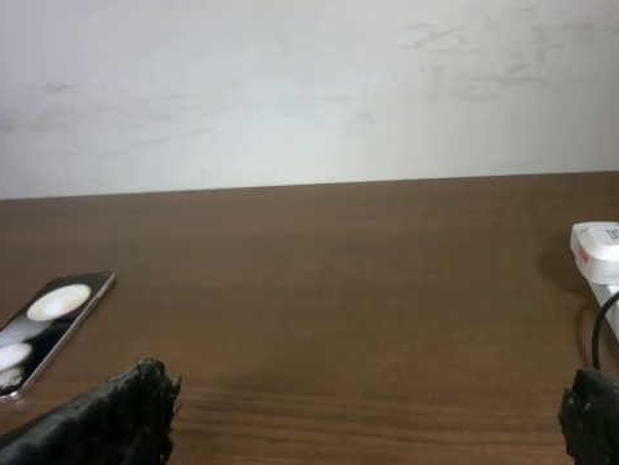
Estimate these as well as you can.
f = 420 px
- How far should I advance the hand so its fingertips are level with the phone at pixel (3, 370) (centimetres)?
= 19.1
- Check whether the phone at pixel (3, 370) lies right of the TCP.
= No.
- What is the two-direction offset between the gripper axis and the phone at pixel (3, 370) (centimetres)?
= 30.7 left, then 17.6 down
